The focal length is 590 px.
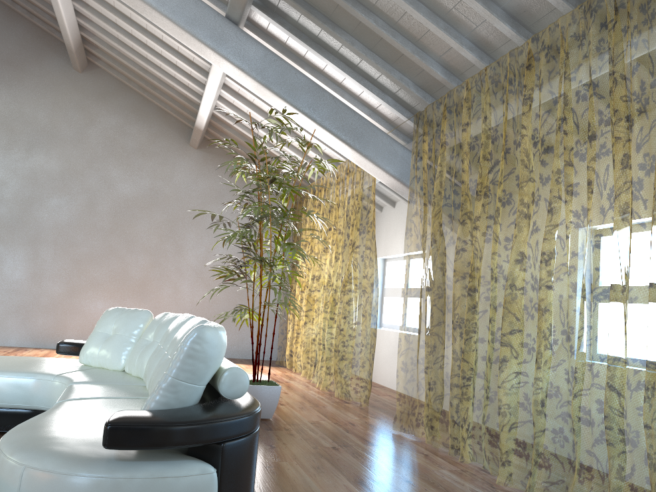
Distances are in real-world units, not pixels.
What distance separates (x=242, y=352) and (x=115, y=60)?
4.67 meters

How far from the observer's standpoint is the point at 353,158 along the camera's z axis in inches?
210

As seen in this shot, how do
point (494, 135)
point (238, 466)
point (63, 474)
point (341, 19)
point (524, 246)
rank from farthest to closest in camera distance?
point (524, 246), point (494, 135), point (341, 19), point (238, 466), point (63, 474)

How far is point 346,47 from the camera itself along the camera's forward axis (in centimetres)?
488

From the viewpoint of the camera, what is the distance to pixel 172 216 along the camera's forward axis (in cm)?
903

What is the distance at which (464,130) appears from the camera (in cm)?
1511

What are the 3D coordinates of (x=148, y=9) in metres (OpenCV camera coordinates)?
(-1.47, -1.93, 4.81)

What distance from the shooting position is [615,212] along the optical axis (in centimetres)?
980

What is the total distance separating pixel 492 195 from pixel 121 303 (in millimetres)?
6023

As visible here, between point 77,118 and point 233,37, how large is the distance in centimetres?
484

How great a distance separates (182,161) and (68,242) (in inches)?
81.1

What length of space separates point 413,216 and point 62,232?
6.65m

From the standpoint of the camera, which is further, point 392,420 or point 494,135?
point 494,135

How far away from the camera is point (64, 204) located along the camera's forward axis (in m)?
8.59

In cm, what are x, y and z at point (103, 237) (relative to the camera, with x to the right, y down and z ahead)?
(-332, -13, 872)

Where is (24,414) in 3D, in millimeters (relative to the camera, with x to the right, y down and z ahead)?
(-1773, 987, 3435)

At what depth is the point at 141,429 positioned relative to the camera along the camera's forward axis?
177 centimetres

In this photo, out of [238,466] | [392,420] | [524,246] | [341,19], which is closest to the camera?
[238,466]

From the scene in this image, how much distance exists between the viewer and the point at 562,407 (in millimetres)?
7809

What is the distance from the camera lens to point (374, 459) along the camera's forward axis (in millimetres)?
3588

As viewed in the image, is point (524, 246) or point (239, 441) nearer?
point (239, 441)

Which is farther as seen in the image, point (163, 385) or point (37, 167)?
point (37, 167)

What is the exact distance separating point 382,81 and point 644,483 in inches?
216
